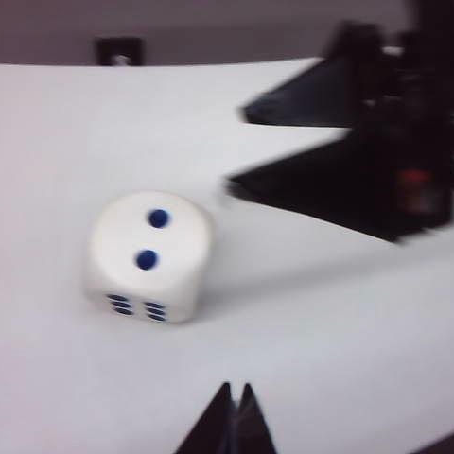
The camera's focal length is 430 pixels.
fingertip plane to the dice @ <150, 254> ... 18 centimeters.
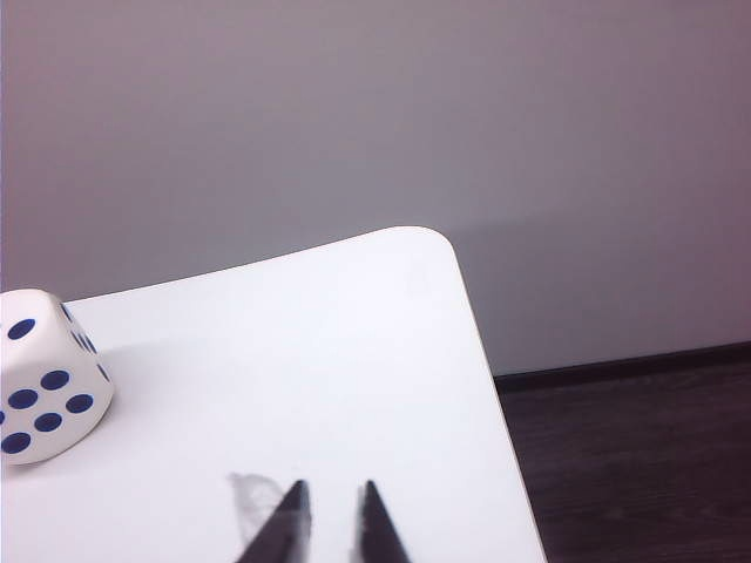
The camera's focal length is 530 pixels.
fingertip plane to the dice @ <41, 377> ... 18 centimeters.
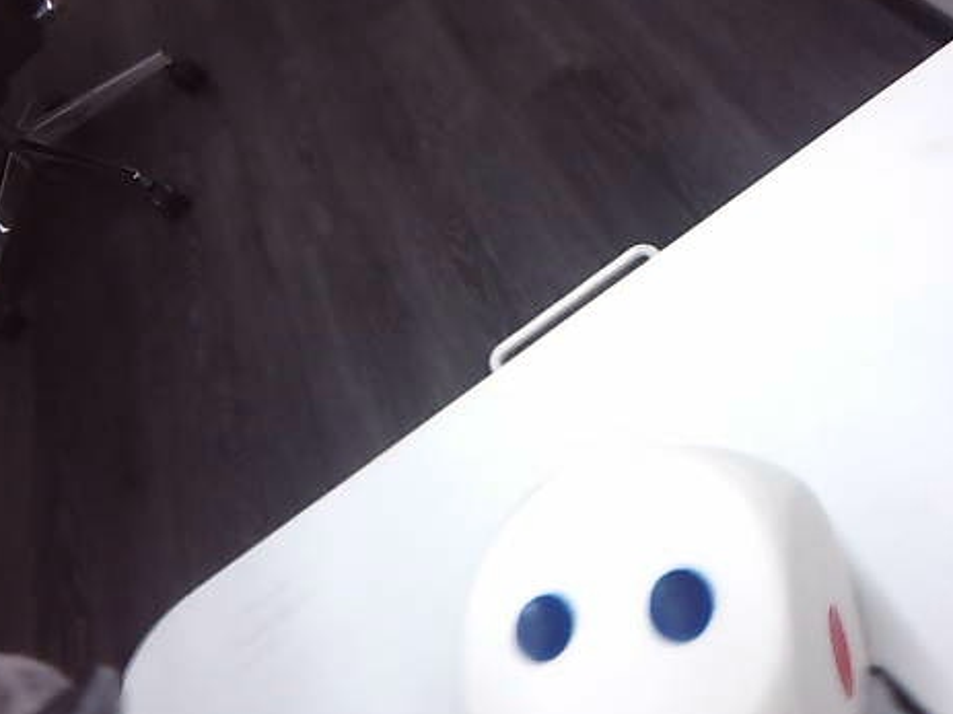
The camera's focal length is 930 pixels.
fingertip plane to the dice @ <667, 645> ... 7 centimeters.
